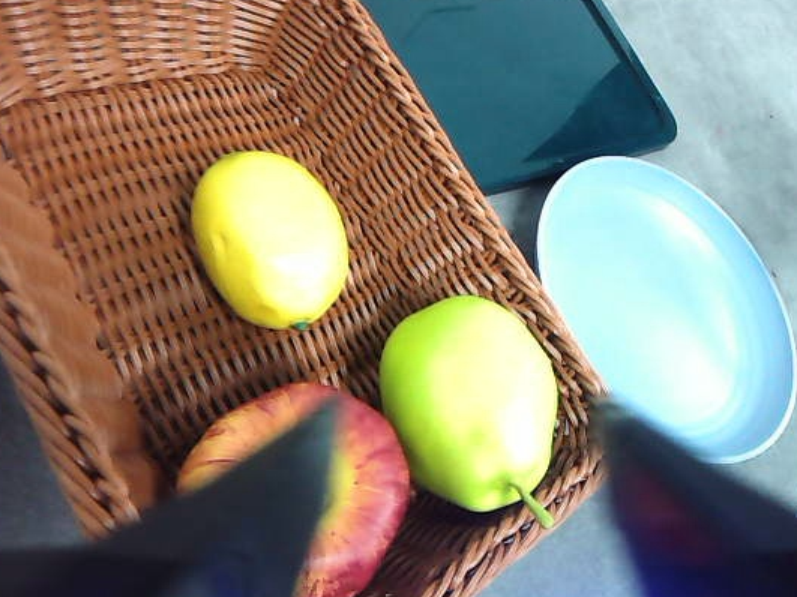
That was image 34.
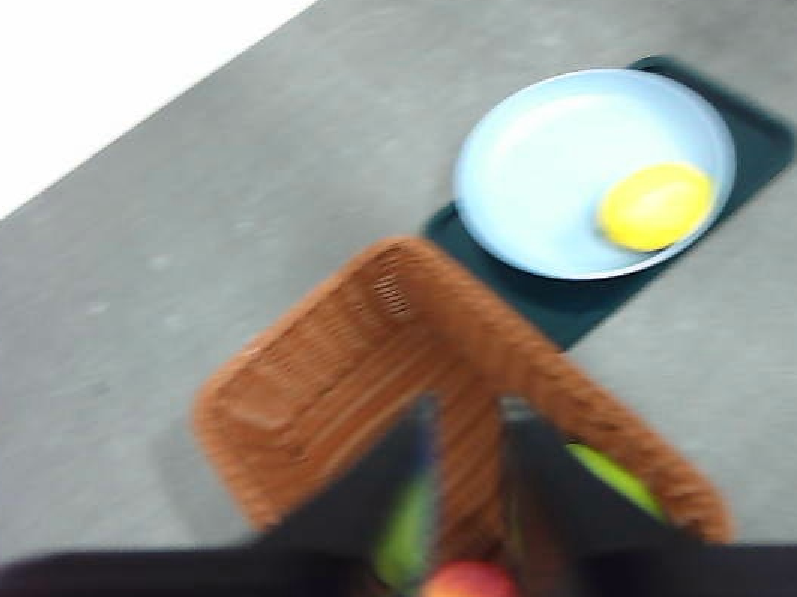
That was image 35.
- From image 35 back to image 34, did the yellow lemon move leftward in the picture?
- yes
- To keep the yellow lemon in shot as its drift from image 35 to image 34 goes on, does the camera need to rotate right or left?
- left
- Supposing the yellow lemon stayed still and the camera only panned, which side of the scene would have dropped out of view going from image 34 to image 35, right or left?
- right
